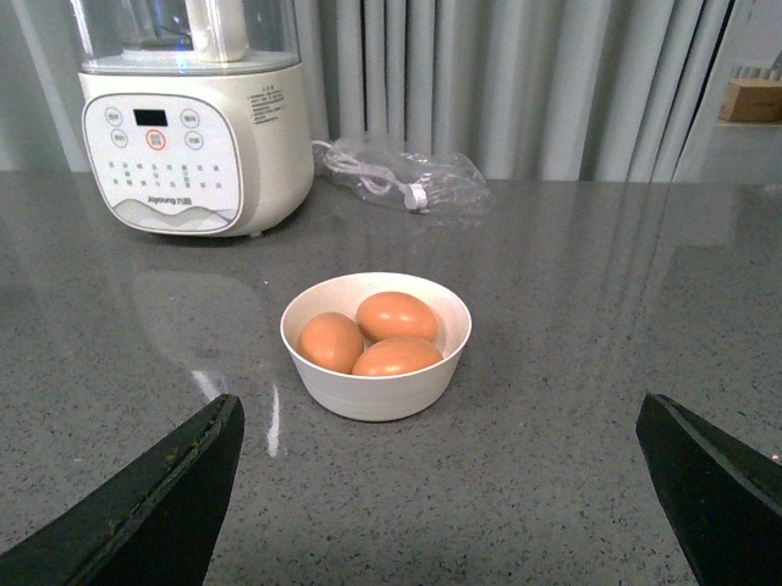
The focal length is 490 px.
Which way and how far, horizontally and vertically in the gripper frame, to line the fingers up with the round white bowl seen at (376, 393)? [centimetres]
The gripper should go 1.7 centimetres to the left and 10.9 centimetres down.

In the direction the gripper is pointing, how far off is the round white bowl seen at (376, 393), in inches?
The round white bowl seen at (376, 393): 5.1 inches.

